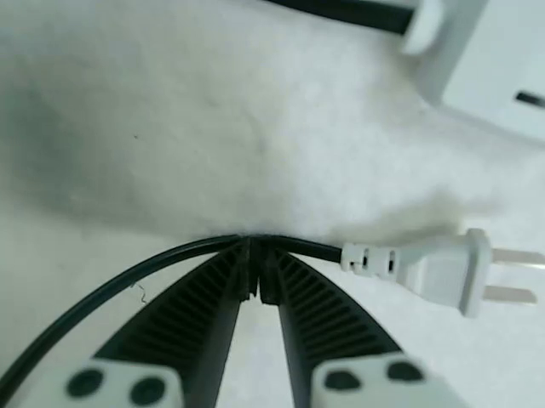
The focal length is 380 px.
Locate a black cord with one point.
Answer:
(106, 287)

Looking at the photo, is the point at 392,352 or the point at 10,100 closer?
the point at 392,352

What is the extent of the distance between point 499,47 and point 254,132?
7.2cm

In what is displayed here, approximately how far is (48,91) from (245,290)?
88 millimetres

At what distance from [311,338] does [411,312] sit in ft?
0.287

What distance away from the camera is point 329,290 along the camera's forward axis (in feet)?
0.343

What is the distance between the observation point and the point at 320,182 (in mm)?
136

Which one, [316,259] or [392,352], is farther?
[316,259]

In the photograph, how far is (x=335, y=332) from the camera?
91 mm

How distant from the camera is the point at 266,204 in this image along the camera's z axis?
0.140 m

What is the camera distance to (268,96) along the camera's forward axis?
0.120 metres

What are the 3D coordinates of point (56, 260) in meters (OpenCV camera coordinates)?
(-0.088, 0.022, 0.151)

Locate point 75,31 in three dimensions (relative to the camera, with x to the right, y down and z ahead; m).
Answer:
(-0.059, -0.050, 0.111)

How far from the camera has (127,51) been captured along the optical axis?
0.374 feet

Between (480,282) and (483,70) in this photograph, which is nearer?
(483,70)

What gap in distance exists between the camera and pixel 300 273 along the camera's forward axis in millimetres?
113

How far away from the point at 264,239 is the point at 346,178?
0.038m

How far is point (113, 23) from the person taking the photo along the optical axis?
0.361ft
